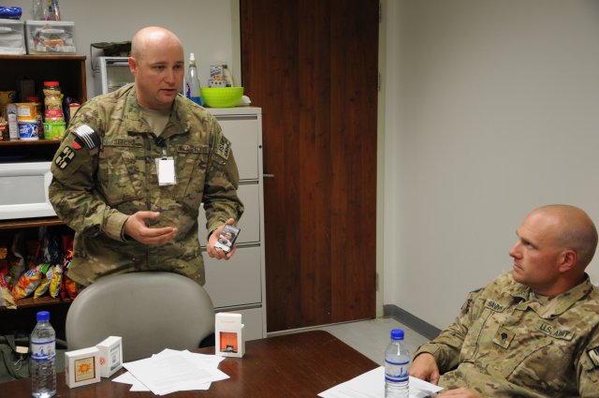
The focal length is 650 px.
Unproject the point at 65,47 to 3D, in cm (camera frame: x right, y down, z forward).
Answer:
(-125, -81, 346)

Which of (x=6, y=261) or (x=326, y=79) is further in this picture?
(x=326, y=79)

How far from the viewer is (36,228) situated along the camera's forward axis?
3770mm

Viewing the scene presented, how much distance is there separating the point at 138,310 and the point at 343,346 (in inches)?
27.7

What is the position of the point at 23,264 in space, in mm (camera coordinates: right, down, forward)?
(-1537, 365, 3617)

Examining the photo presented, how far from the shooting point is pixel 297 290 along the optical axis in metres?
4.58

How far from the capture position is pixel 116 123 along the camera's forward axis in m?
2.45

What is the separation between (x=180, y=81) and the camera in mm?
2453

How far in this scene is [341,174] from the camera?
4570 millimetres

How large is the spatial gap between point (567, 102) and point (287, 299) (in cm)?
229

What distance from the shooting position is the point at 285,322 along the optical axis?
457 centimetres

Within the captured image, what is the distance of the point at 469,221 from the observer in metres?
3.94

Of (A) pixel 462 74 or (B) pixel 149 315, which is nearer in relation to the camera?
(B) pixel 149 315

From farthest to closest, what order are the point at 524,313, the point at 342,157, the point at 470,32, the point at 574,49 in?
1. the point at 342,157
2. the point at 470,32
3. the point at 574,49
4. the point at 524,313

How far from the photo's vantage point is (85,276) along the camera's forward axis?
2.48 metres

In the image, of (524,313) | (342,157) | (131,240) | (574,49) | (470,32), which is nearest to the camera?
(524,313)

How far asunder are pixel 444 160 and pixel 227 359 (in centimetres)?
256

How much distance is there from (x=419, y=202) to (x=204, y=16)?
1.88 m

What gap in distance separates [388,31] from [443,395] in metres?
3.36

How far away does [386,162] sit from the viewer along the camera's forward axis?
4.69 meters

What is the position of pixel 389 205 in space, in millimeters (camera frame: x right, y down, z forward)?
(660, 48, 4738)

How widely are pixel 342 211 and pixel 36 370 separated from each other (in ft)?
10.2
